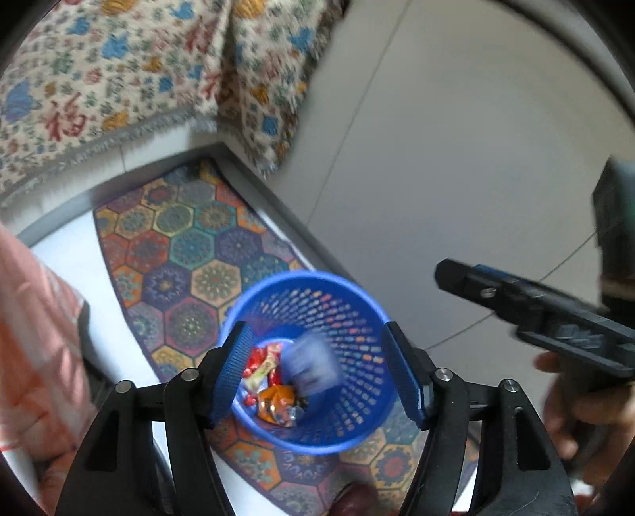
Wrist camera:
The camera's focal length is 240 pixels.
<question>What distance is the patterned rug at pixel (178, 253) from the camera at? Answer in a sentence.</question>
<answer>Its depth is about 56.5cm.</answer>
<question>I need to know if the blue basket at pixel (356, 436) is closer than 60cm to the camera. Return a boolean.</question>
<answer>true</answer>
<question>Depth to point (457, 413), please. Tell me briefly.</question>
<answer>Depth: 5.3cm.</answer>
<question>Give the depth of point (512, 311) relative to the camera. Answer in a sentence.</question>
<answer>The camera is 8.5cm from point (512, 311).</answer>
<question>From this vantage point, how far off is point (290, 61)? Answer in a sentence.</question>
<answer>That's 34.7cm.</answer>
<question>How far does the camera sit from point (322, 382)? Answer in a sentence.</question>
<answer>It's about 41.8cm away.</answer>
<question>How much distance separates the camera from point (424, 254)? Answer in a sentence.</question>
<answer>Point (424, 254) sits about 40.1cm away.</answer>
